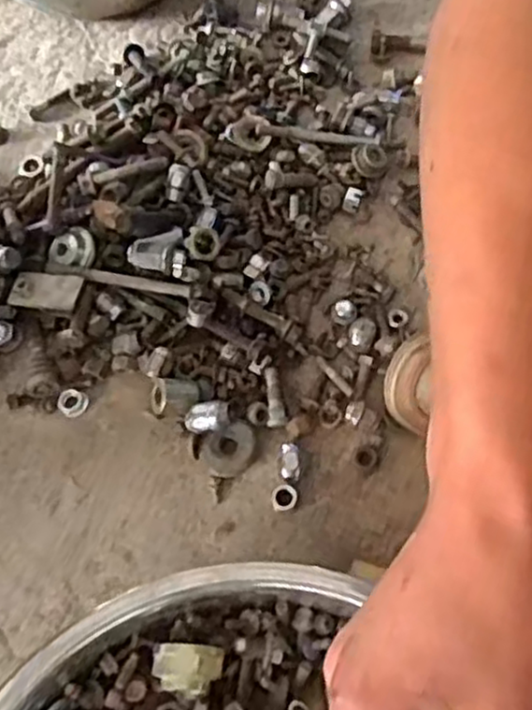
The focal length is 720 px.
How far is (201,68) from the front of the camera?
0.685m

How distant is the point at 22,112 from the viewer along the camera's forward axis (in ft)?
2.318

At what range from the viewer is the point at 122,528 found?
56.7cm

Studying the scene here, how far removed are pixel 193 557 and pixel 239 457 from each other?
8.0 centimetres

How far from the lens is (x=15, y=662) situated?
53.7 centimetres

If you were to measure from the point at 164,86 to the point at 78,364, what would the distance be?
28.3 centimetres

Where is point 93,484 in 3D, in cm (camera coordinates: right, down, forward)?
(-12.9, 9.7, 57.8)

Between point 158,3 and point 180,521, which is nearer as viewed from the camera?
point 180,521

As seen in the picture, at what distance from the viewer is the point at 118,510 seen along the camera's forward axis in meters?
0.571

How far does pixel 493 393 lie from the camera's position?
25.1cm

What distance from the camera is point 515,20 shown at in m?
0.245

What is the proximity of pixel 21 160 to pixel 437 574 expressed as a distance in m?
0.573

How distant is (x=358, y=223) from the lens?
2.063ft

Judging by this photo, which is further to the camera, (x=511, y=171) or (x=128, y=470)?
(x=128, y=470)

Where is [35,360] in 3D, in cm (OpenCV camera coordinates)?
(-17.9, 0.2, 58.8)

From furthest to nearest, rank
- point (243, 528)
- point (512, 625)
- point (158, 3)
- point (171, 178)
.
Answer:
point (158, 3) → point (171, 178) → point (243, 528) → point (512, 625)

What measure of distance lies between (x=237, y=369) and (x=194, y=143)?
0.696 feet

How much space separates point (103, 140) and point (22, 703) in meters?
0.435

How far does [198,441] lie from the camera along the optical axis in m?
0.562

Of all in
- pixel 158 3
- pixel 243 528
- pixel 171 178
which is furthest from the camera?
pixel 158 3

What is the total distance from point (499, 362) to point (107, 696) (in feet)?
1.061

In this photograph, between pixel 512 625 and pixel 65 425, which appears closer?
pixel 512 625

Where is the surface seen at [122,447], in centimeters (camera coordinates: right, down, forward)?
(-11.0, 7.1, 58.6)
